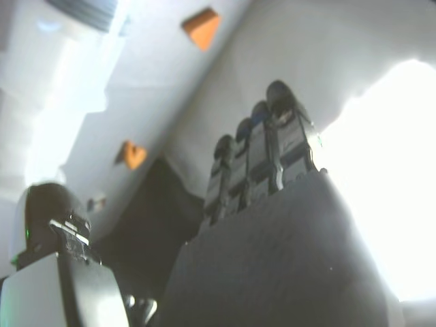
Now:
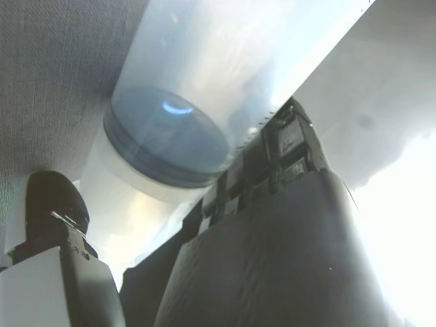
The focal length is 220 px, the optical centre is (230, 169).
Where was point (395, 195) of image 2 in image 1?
[338, 151]
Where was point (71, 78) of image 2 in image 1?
out of view
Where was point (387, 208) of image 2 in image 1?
[332, 164]
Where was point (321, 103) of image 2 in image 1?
[268, 63]
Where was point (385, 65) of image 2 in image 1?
[321, 28]
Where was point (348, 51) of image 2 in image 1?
[289, 15]
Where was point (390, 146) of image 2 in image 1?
[330, 103]
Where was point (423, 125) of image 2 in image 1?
[356, 82]
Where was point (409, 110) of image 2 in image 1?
[343, 69]
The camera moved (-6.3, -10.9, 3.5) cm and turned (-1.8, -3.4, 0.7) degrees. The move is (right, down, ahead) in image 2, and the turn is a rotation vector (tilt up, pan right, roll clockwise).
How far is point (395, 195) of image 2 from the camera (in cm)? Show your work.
In image 1: (338, 151)
Lens distortion: small
Corrected for the turn = (338, 151) rotated by (1.8, 3.4, -0.7) degrees = (355, 142)
Disparity in y = 142 - 195 = -53 px
Pixels from centre = 142 - 169 = -27 px
Depth = (focal length * move down - pixels from centre * move ahead) / disparity = (220 * (-10.9) - (-27) * 3.5) / (-53) = (-2398 - (-94.5)) / (-53) = -2303.5 / (-53) = 43.5 cm
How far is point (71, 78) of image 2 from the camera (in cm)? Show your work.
In image 1: out of view, so can't triangulate
Depth by eye: about 9.9 cm
